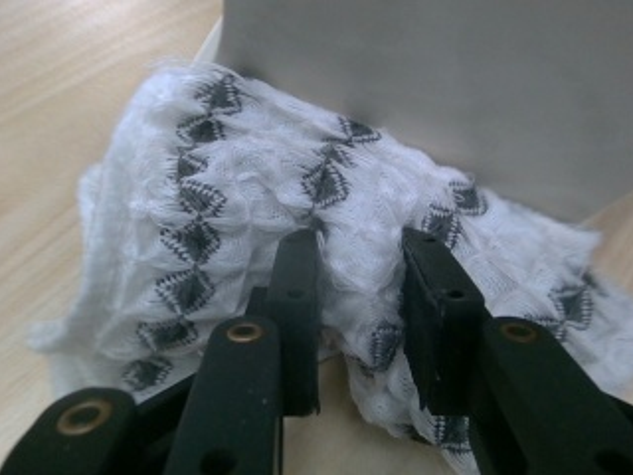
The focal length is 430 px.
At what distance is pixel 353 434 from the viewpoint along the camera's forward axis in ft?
0.384

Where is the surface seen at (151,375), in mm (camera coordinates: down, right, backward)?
(30, -36, -94)

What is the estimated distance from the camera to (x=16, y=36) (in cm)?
15.3

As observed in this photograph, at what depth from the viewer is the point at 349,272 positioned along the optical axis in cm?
9.2

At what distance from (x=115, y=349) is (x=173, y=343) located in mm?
13

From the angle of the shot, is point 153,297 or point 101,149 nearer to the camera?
point 153,297

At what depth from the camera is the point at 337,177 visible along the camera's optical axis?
101mm

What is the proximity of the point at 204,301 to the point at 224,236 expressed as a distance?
15 millimetres

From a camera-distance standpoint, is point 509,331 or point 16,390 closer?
point 509,331

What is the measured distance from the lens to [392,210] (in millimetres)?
100

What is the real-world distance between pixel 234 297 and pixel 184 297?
10mm

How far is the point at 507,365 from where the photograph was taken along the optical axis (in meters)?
0.063

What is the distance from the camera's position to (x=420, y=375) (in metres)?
0.085

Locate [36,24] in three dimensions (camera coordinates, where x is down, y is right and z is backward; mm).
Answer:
(-78, -102, -156)

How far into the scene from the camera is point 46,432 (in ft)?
0.175

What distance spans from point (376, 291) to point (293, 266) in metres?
0.020

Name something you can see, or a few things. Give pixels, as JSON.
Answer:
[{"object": "white patterned cloth", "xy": [224, 198]}, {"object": "metal rack", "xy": [491, 90]}]
